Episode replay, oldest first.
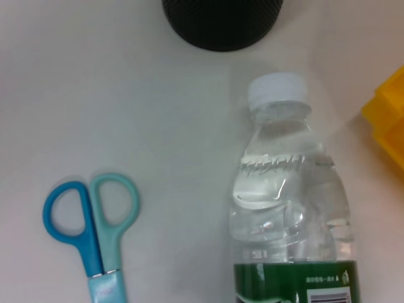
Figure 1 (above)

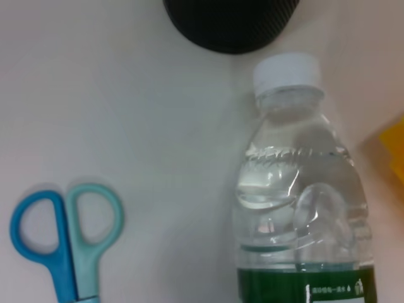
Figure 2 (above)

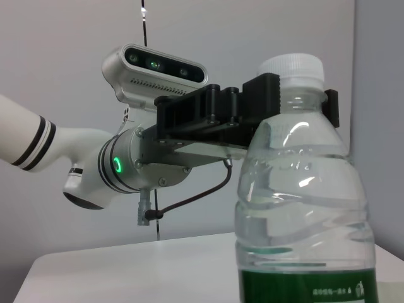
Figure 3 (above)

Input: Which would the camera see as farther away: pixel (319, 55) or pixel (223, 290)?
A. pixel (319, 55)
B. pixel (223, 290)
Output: A
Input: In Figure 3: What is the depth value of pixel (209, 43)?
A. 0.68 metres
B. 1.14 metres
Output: A
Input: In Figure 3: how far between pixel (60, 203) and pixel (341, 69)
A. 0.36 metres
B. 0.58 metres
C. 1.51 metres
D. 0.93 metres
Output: B
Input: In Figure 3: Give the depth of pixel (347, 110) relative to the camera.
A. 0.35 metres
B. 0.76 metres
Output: B
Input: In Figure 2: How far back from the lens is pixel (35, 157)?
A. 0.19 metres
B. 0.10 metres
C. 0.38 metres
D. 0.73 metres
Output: A
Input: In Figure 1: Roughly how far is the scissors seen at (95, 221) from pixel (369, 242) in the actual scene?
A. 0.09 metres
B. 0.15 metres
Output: B
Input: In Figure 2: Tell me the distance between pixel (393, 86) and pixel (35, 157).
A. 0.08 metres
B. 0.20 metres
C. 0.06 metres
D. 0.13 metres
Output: B
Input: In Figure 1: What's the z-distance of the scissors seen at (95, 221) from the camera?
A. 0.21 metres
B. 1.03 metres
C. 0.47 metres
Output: A
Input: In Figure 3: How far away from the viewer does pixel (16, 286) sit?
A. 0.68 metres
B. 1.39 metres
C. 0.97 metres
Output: A
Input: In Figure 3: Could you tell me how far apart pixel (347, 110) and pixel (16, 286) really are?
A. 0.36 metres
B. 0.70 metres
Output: B
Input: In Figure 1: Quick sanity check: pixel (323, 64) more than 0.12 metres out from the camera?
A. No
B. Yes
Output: B
